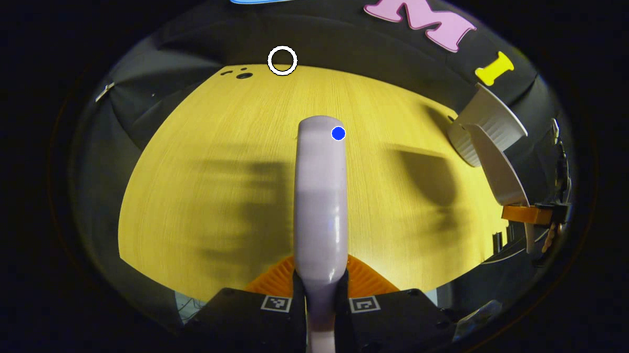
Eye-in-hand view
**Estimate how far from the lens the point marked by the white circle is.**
Around 47.8 cm

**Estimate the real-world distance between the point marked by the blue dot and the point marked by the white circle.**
Around 59.0 cm

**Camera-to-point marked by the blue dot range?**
Around 12.8 cm

